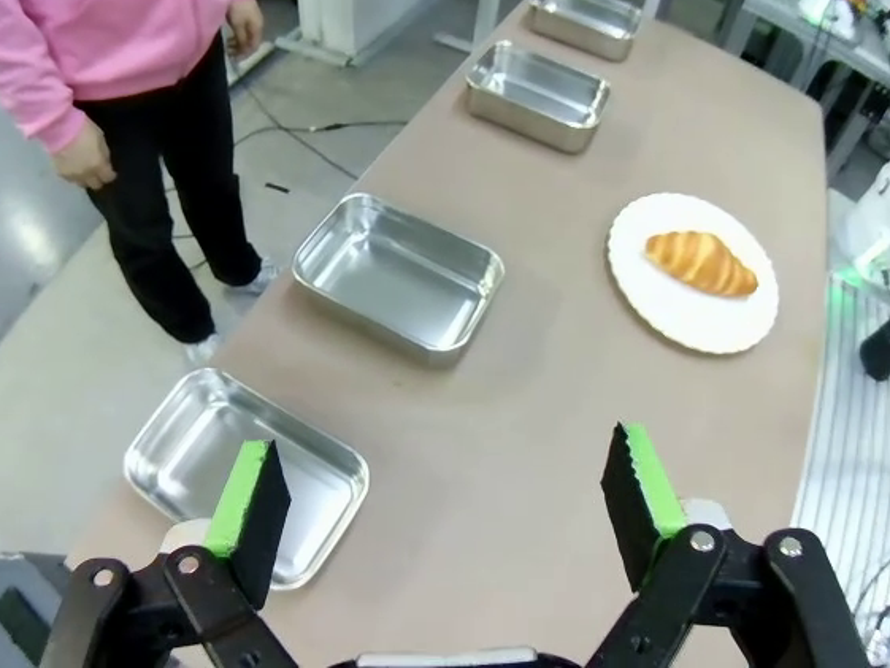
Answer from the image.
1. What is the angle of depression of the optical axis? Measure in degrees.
61 deg
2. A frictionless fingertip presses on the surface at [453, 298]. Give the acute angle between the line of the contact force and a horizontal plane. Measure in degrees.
89 deg
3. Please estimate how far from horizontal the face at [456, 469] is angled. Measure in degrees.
0 deg
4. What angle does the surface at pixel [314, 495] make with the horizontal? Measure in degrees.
2 deg
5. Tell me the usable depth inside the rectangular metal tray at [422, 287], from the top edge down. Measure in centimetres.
5.2 cm
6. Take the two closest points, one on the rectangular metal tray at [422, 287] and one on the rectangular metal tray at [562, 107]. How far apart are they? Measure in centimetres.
22.1 cm
